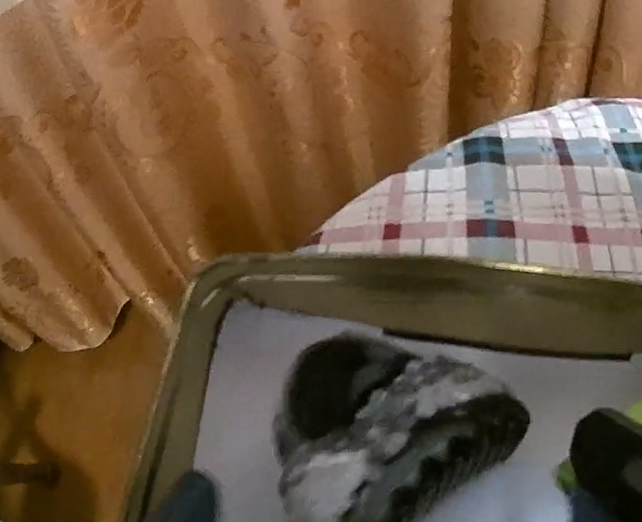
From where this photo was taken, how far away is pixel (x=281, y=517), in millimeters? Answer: 121 mm
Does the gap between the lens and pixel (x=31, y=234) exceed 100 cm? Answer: no
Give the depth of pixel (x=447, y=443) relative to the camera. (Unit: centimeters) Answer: 10.0 cm
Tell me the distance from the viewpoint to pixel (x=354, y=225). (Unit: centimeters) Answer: 20.4 cm
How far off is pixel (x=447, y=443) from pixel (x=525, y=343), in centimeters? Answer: 6.4 cm
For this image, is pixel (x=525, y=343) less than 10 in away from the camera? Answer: yes
